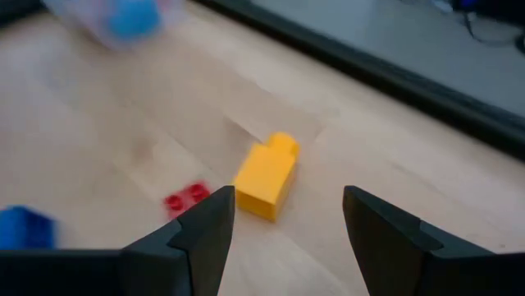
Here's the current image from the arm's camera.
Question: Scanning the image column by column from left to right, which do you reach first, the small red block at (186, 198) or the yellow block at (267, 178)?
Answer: The small red block.

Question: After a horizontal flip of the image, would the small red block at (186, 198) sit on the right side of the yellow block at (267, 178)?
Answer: Yes.

